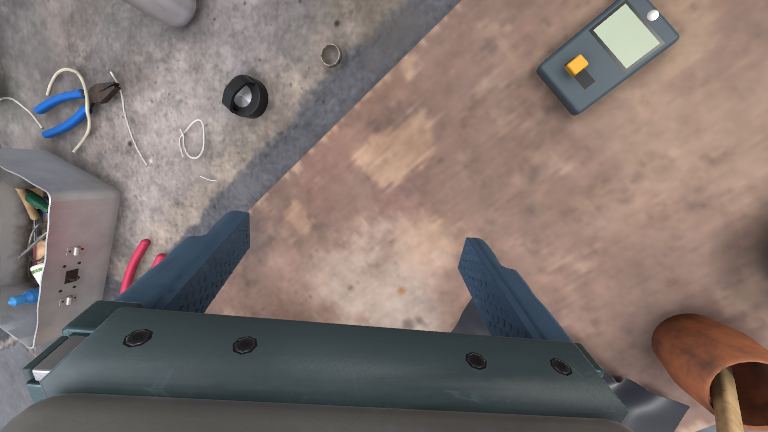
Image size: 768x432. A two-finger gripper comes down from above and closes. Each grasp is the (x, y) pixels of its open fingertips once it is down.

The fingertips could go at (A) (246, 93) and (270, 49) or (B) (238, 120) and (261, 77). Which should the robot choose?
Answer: B

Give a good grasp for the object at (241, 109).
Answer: [[236, 118], [258, 75]]

